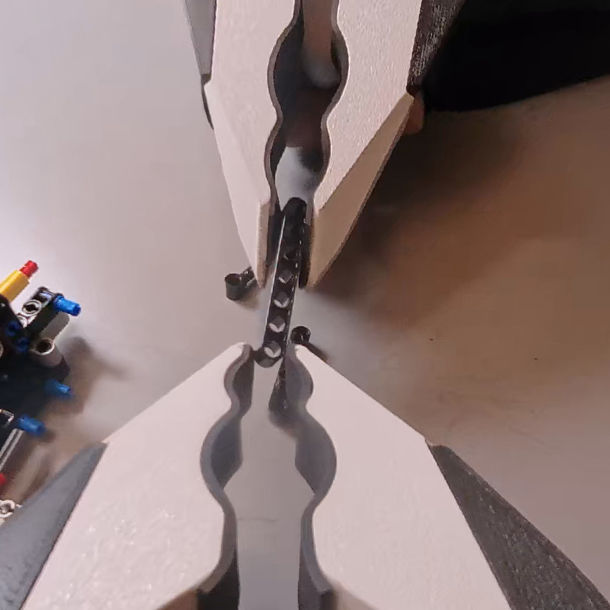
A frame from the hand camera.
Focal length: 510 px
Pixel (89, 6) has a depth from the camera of 36.3cm.
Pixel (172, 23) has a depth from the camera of 35.6cm.
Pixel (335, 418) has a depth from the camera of 10.1cm.
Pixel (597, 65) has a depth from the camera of 33.1cm.
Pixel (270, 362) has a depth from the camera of 14.9cm.
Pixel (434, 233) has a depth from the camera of 24.6cm.
